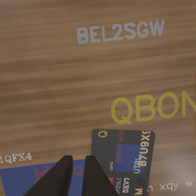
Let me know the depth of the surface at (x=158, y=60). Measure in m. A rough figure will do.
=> Around 0.13 meters
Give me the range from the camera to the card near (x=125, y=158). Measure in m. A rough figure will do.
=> Around 0.14 meters
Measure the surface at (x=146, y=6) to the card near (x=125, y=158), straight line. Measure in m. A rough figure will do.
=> Around 0.12 meters
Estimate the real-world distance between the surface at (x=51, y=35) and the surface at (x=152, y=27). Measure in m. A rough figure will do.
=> Around 0.08 meters
